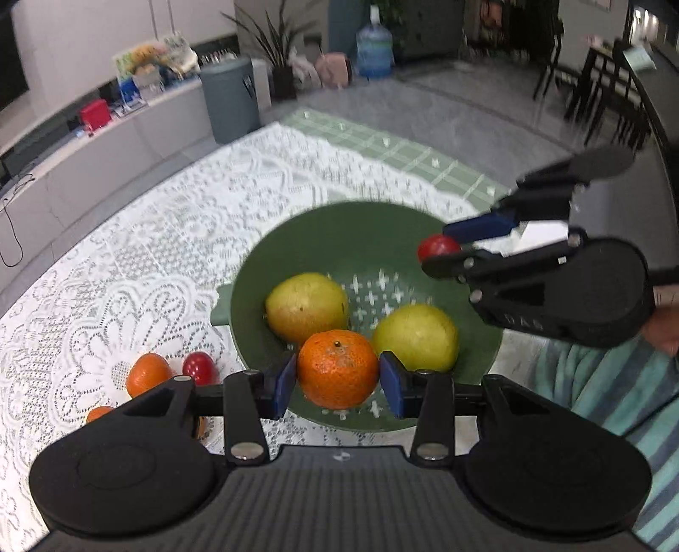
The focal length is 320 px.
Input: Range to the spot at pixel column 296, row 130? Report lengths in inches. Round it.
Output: Looks like 22 inches.
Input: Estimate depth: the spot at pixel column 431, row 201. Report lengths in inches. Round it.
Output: Roughly 16 inches.
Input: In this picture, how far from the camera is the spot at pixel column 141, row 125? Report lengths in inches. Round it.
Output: Approximately 44 inches.
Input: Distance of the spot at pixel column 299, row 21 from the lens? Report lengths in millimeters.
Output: I'd say 1590 millimeters.
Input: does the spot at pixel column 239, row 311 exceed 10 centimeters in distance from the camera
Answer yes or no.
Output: yes
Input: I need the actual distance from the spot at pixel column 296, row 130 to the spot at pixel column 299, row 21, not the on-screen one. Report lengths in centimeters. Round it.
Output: It comes to 182 centimeters.
